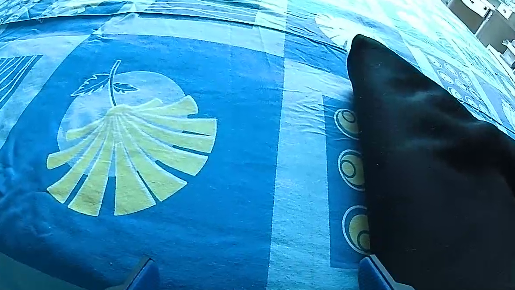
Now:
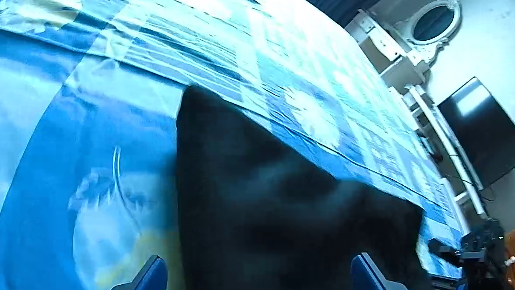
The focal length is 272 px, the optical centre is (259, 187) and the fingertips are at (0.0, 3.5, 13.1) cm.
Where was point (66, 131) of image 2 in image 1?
[84, 57]
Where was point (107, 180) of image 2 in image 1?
[104, 79]
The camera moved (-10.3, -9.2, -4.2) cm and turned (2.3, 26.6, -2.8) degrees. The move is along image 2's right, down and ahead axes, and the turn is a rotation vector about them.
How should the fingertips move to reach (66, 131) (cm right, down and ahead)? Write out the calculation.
Match in image 1: (84, 57)
Lens distortion: too large to triangulate
Depth by eye ≈ 15.5 cm
Right of the camera ≈ -13.7 cm
Down from the camera ≈ -4.0 cm
From the fingertips = (right, down, depth) - fingertips = (-13.7, -4.0, 15.5) - (0.0, 3.5, 13.1) = (-13.7, -7.5, 2.4) cm
Between the fingers? no
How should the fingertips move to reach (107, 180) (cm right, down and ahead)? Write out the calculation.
Match in image 1: (104, 79)
Lens distortion: too large to triangulate
Depth by eye ≈ 16.1 cm
Right of the camera ≈ -10.1 cm
Down from the camera ≈ -0.5 cm
From the fingertips = (right, down, depth) - fingertips = (-10.1, -0.5, 16.1) - (0.0, 3.5, 13.1) = (-10.1, -4.0, 3.0) cm
Between the fingers? no
